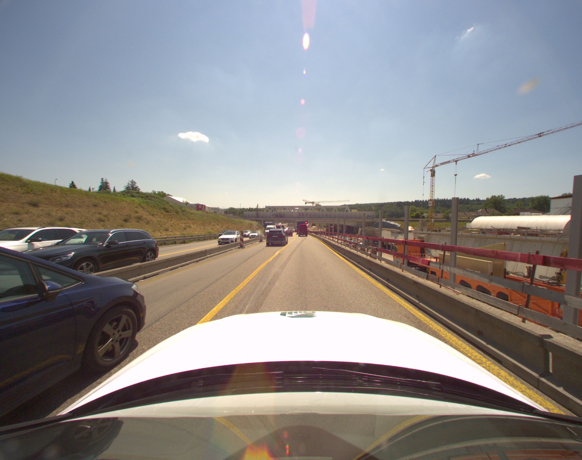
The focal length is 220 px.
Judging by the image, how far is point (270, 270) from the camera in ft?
26.3

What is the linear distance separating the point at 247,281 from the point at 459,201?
11.9 meters

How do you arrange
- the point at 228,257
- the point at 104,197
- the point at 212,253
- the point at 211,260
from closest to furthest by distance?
the point at 211,260
the point at 228,257
the point at 212,253
the point at 104,197

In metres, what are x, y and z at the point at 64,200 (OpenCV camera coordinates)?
(-23.13, -2.82, 21.82)

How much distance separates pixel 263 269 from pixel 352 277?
3270 millimetres

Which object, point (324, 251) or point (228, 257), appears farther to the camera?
point (324, 251)

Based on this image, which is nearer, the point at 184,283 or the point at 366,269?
the point at 184,283

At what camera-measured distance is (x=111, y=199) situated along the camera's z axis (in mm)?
29202

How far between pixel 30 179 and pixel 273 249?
25.1 metres

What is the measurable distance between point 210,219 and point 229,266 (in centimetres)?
4790

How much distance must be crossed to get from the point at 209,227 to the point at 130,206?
16.9 metres

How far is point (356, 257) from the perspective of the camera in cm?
934

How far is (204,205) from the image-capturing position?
231ft

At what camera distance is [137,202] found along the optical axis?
33734mm

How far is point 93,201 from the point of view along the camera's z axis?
25.5m

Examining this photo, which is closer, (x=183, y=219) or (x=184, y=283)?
(x=184, y=283)

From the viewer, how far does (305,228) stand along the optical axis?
46795 millimetres

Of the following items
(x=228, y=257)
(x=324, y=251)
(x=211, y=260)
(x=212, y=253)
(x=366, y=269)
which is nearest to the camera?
(x=366, y=269)

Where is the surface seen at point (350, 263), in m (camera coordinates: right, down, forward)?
(2.45, 1.51, 9.55)

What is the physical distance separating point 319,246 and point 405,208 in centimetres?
746

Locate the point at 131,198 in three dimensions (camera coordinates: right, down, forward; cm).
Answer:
(-2761, -507, 3681)

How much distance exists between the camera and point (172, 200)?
65568mm

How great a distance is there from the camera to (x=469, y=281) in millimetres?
14686
